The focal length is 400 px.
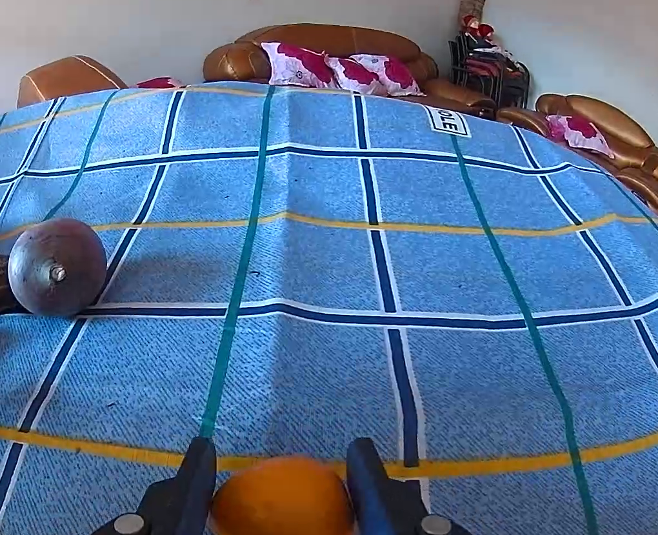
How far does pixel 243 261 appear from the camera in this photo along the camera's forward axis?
21.1 centimetres

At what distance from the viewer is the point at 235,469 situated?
0.384 ft

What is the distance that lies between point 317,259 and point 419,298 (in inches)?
2.30

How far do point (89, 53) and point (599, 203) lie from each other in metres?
2.581

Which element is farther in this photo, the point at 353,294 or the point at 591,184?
the point at 591,184

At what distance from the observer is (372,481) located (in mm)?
84

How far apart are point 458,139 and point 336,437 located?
0.887 ft

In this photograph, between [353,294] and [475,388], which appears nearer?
[475,388]

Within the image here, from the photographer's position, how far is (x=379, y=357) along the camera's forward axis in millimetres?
168

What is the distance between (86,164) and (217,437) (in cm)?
27.4

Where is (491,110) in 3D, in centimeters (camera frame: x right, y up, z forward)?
(138.6, 137.7, 299.7)

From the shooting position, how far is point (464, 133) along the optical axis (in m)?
0.317

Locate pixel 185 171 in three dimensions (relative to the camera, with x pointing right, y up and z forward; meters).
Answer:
(-0.105, 0.076, 0.280)

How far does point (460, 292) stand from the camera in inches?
8.13

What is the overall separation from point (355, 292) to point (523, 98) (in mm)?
4073

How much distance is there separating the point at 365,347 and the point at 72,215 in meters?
0.225

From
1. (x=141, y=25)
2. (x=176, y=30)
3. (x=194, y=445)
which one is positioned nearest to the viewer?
(x=194, y=445)

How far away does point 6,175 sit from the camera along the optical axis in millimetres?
278

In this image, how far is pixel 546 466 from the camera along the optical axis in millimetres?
130

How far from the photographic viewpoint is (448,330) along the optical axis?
184 mm

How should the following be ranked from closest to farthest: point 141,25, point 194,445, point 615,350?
point 194,445 → point 615,350 → point 141,25

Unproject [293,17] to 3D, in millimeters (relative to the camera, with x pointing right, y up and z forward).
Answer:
(-190, 1889, 2523)

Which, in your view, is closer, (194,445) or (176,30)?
(194,445)
